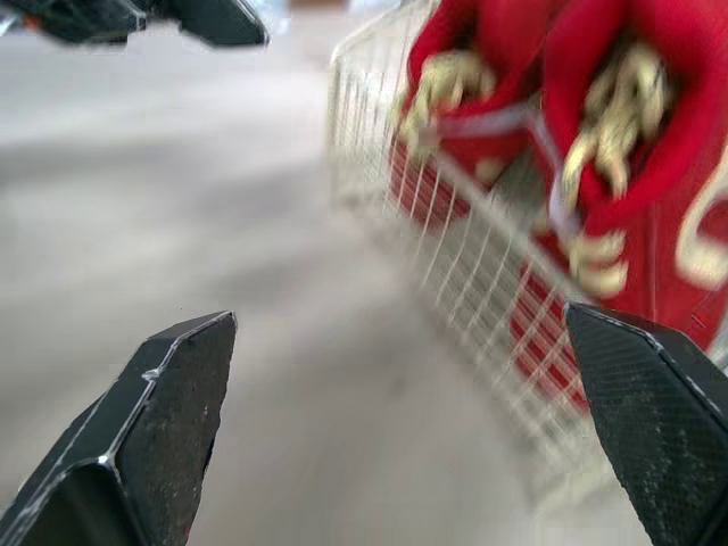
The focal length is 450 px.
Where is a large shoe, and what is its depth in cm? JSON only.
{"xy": [451, 91], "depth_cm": 19.3}
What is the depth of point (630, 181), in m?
0.140
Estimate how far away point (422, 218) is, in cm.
29.5
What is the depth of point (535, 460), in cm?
20.8
